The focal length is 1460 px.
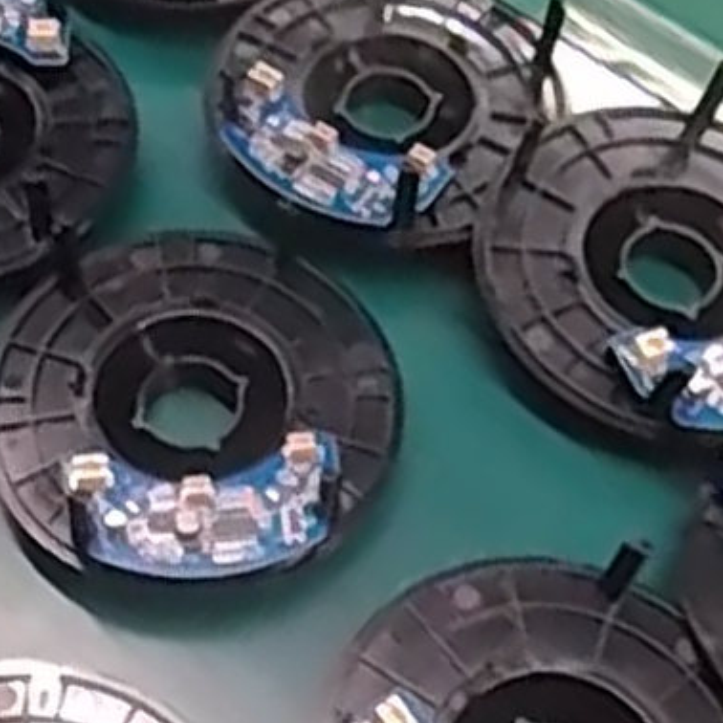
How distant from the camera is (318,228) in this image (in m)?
0.400

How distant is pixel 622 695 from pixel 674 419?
0.071m

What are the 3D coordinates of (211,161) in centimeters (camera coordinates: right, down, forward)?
(-4.4, -5.9, 42.6)

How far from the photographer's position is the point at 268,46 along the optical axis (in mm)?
431

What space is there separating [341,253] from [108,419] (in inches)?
3.20

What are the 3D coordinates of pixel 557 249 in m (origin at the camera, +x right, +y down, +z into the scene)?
(0.051, -0.030, 0.396)

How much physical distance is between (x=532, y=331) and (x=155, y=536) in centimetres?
11.5

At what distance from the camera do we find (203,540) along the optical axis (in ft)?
1.097

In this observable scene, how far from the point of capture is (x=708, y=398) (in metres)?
0.371

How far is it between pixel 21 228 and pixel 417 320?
0.109 metres

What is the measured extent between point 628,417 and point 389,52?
13.2 centimetres

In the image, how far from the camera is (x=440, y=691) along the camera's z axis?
0.331 meters

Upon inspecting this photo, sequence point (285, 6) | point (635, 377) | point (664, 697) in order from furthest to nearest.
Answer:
point (285, 6) > point (635, 377) > point (664, 697)

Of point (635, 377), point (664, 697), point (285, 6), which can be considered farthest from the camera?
point (285, 6)

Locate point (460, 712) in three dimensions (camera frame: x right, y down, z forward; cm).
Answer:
(2.1, 7.7, 32.7)

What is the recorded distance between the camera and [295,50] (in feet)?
1.419

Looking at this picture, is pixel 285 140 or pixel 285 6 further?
pixel 285 6

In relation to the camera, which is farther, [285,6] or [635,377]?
[285,6]

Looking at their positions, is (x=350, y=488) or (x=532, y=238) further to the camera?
(x=532, y=238)

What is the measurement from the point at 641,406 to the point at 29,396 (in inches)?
6.01

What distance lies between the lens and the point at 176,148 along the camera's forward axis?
1.400ft

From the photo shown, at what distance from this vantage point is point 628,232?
40.7 centimetres

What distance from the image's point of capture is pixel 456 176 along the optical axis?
0.409 meters
